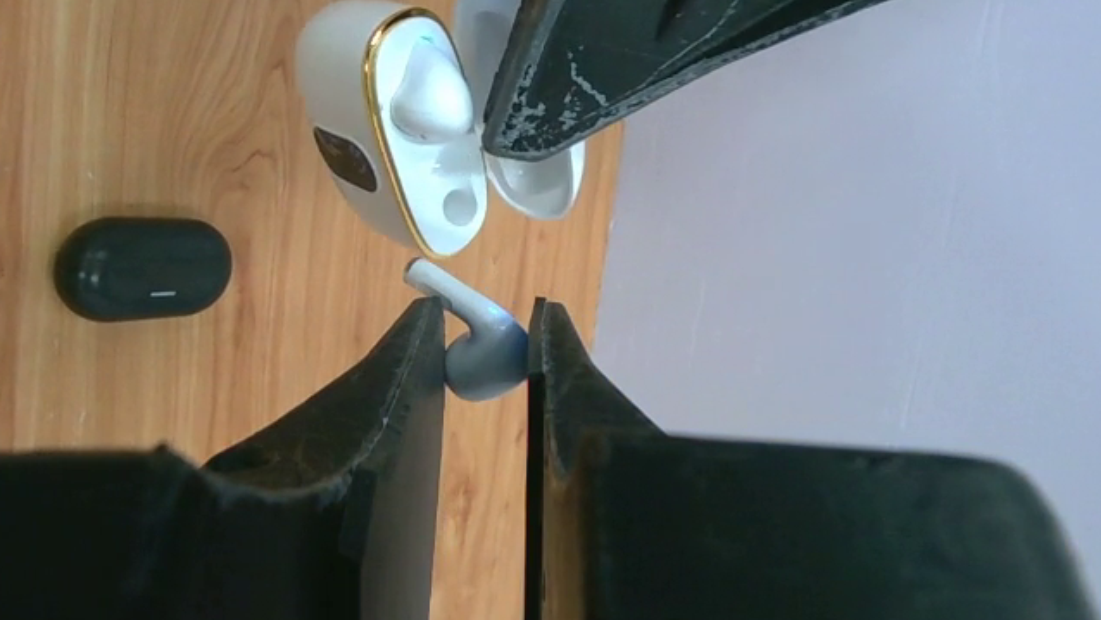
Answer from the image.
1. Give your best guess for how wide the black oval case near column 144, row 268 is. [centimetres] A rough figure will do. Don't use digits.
four centimetres
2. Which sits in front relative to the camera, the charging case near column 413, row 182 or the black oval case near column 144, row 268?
the charging case
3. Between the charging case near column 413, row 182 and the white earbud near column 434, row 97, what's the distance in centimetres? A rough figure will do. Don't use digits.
two centimetres
